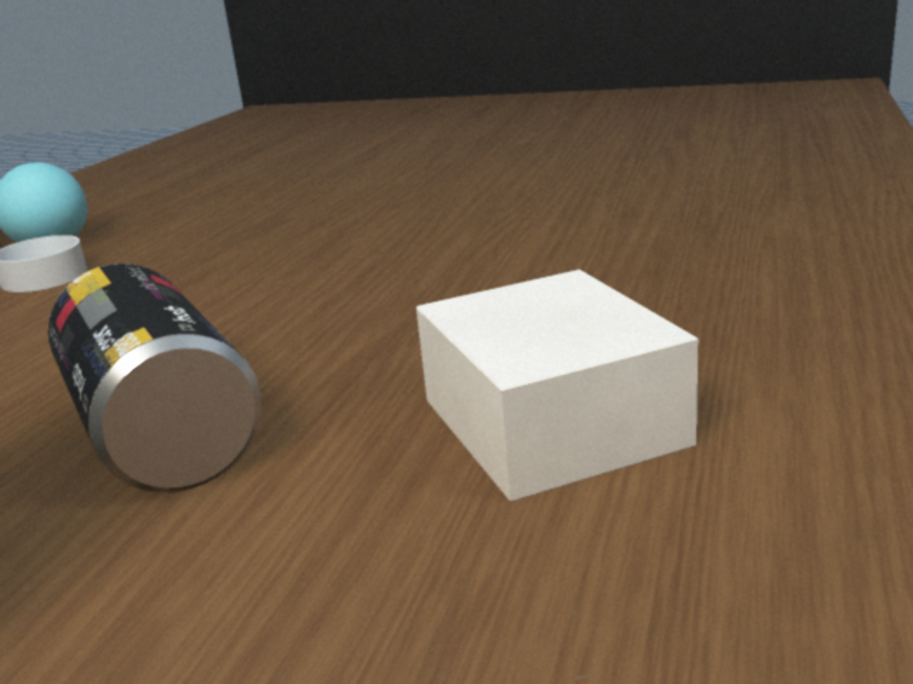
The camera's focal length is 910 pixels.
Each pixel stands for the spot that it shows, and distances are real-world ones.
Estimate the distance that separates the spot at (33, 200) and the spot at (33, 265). 8.3 cm.
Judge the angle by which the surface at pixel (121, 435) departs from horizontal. 90 deg.
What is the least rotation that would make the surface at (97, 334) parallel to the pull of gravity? 57 deg.
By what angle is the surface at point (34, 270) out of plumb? 0 deg.
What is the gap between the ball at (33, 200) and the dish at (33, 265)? 2.0 cm.
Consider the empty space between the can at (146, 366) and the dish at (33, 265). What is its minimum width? 20.6 cm.
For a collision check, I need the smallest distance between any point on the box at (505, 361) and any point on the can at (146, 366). 7.4 cm.
